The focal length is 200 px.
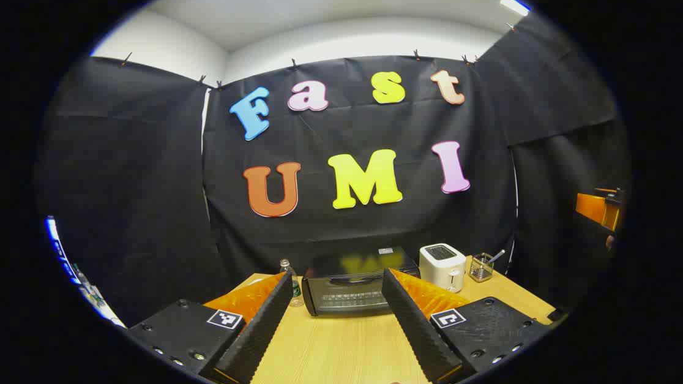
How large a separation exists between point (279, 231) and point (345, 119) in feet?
2.281

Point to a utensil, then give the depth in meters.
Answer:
[482, 267], 0.497 meters

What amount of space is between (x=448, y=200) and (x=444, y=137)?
1.164ft

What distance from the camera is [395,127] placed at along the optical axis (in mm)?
894

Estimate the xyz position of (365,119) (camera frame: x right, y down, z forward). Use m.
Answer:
(0.117, -0.403, 0.897)

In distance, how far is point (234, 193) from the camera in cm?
88.8

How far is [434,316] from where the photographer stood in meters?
0.067

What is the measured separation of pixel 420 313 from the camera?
0.253ft

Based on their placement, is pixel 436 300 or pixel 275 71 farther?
pixel 275 71

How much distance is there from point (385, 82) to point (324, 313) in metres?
1.211

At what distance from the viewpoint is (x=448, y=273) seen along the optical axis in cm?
45.7

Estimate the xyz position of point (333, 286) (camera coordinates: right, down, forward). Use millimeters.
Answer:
(-20, 282, 460)

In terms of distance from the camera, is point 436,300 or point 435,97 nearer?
point 436,300

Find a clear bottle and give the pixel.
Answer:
[296, 292]

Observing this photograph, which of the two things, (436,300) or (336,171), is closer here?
(436,300)

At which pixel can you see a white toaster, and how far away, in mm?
(442,267), 467 mm

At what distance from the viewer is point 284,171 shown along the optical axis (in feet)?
2.951

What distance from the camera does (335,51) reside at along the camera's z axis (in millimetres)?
1046

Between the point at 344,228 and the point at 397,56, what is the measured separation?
1.183 m

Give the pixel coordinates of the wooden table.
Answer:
(343,350)

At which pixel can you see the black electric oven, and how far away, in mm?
(351, 282), 443 mm

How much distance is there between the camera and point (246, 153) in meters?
0.903
